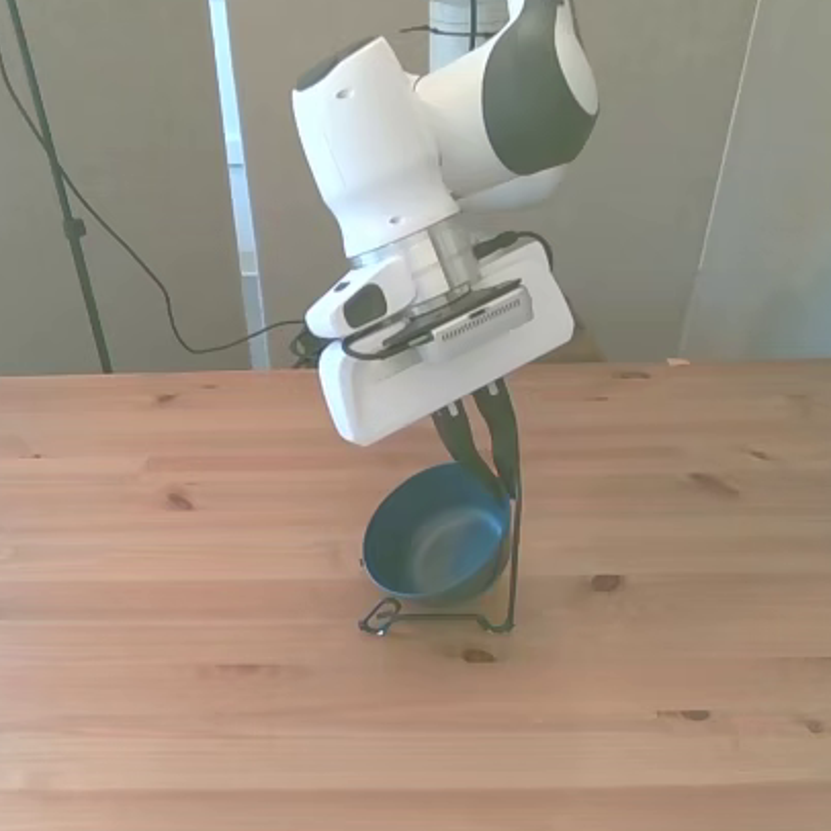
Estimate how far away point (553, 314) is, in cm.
60.9
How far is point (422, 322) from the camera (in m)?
0.570
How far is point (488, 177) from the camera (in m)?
0.587
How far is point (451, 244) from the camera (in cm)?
55.1
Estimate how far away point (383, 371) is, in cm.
57.4
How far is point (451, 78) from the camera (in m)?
0.568
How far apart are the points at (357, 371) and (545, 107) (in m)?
0.215
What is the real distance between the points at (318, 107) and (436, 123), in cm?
9.5
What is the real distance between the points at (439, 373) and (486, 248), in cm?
10.2
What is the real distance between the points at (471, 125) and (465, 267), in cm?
9.8
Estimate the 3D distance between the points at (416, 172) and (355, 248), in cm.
6.5
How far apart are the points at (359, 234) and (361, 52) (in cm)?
11.5
